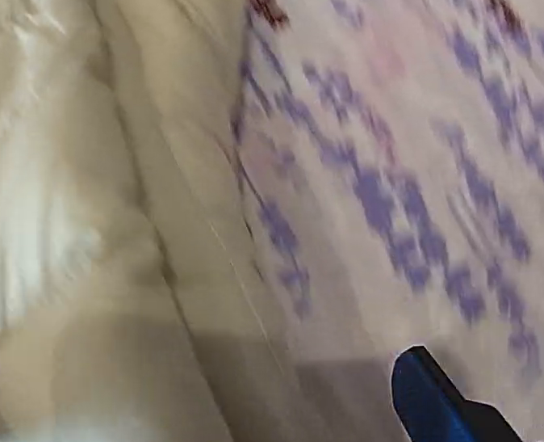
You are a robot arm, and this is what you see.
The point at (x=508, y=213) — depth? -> 0.133 m.
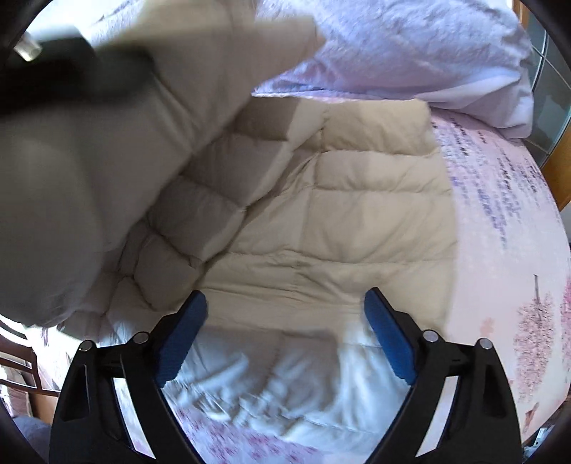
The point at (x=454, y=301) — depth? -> 0.138 m.
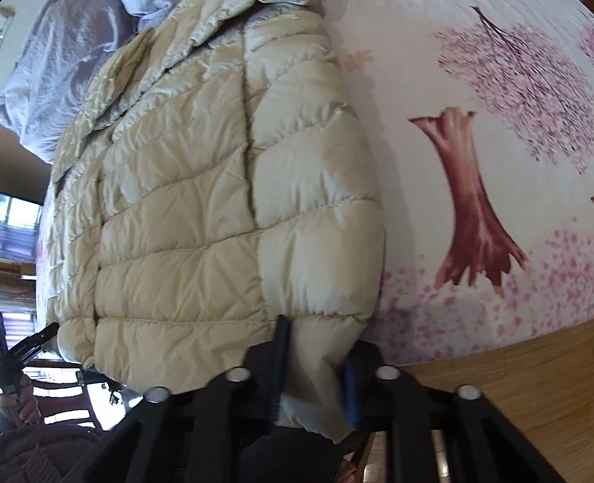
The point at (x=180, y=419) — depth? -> 0.063 m.
